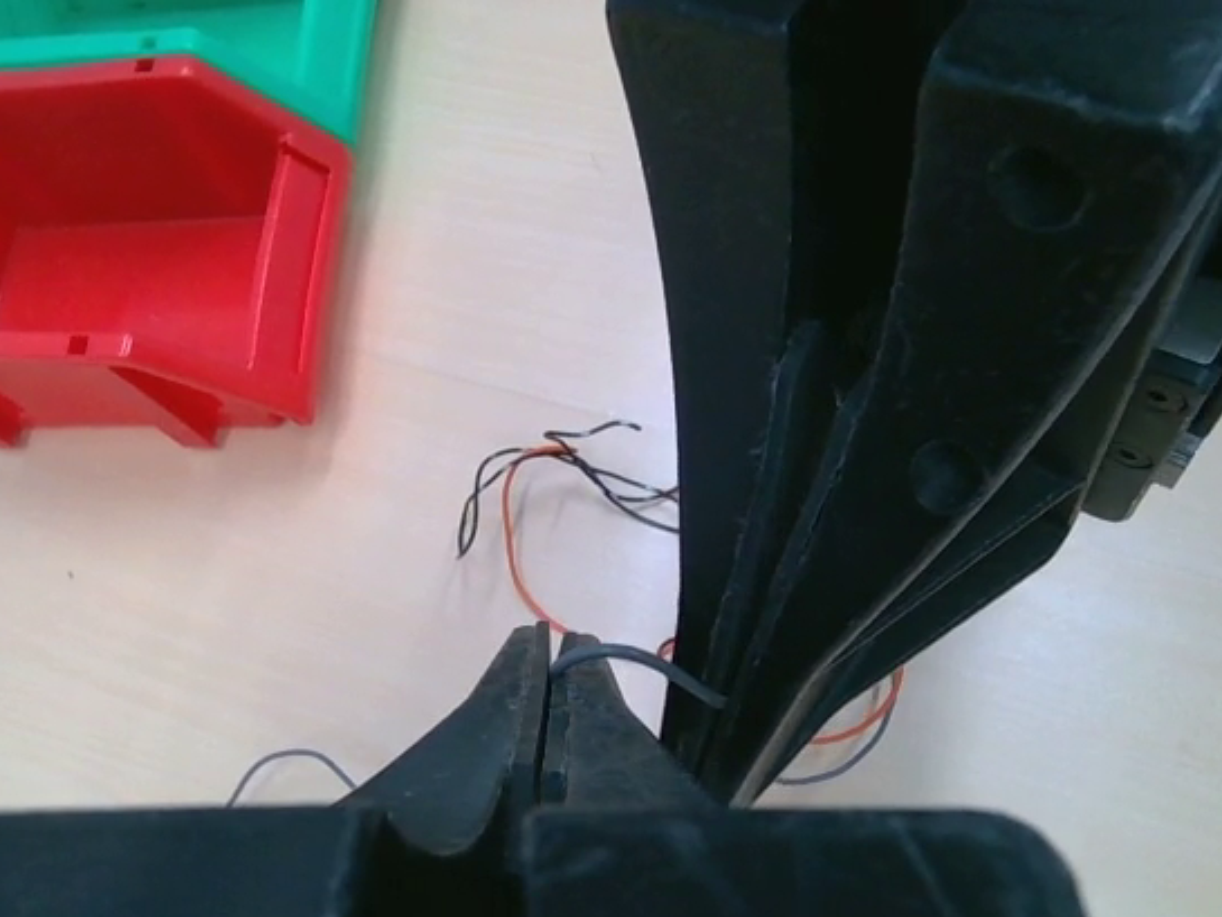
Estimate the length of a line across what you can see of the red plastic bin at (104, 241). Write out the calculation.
Physical size ≈ 13.0 cm
Opposite edges: (108, 63), (108, 424)
Apparent size = 424 - 63 = 361 px
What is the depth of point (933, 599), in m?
0.141
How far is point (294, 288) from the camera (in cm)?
32.7
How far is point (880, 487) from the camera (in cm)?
9.9
